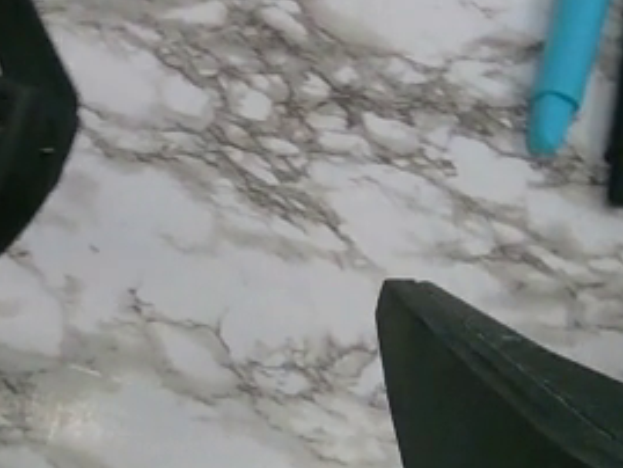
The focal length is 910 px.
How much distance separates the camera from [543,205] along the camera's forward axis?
61.3 cm

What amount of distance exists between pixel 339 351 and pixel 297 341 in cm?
2.5

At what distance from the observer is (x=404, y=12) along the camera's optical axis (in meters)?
0.633

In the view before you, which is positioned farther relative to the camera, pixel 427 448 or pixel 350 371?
pixel 350 371

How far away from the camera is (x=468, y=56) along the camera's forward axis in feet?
2.087

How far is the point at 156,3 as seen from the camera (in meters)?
0.579

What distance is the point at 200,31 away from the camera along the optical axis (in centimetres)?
58.1

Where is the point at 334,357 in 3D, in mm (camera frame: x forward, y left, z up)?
(535, -12, -71)

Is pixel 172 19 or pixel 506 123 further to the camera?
pixel 506 123

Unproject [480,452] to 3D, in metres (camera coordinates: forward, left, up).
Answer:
(0.108, -0.019, -0.025)

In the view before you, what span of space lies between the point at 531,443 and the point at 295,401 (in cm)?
43.4

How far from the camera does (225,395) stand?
1.668 ft

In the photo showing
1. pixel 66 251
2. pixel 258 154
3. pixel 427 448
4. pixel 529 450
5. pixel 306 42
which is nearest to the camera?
pixel 529 450

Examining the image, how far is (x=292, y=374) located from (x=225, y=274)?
68 millimetres

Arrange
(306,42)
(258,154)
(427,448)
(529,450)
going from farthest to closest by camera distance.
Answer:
(306,42) → (258,154) → (427,448) → (529,450)

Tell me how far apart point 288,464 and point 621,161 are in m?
0.293

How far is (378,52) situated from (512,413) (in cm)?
53.7

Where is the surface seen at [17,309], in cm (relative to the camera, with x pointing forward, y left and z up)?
(48.7, 16.2, -4.2)

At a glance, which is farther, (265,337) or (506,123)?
(506,123)

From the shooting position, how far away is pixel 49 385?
1.574 feet

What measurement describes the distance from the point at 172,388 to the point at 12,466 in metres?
0.095

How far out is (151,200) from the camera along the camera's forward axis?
0.533m

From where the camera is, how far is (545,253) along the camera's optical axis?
601 millimetres
